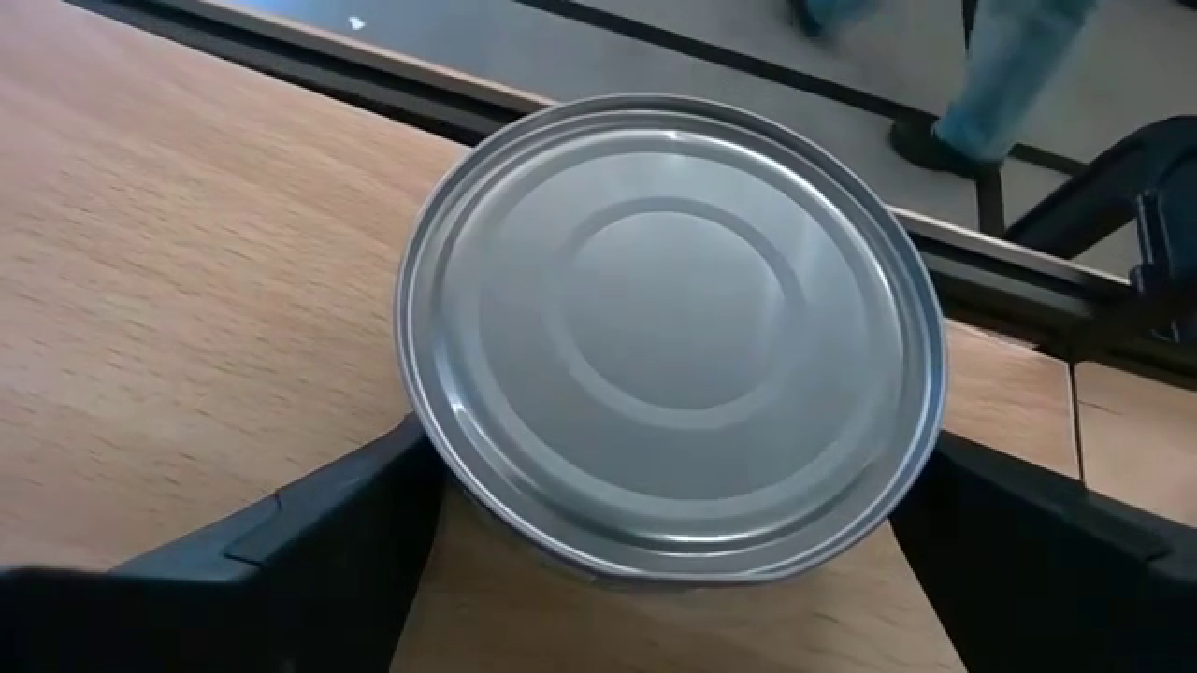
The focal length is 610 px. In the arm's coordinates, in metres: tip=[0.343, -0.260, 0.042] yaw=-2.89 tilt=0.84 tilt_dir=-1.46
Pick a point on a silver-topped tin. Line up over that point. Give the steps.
Silver-topped tin: at (670, 337)
Spot straight below the gripper: (665, 439)
Gap right in the picture ≈ -0.004 m
Gap up in the picture ≈ 0.009 m
Picture right, in the arm's axes = (cos(yaw), sin(yaw)) = (cos(-2.89), sin(-2.89)) = (-0.969, -0.249)
Picture up, in the arm's axes = (-sin(yaw), cos(yaw)) = (0.249, -0.969)
Move = gap right × picture right + gap up × picture up = -0.004 × (-0.969, -0.249) + 0.009 × (0.249, -0.969) = (0.006, -0.008) m
New position = tip + move = (0.343, -0.260) + (0.006, -0.008) = (0.349, -0.268) m
Length of the move = √(0.006² + (-0.008)²) = 0.010 m
Lined up before moving (within 0.02 m)? 0.010 < 0.02, so yes
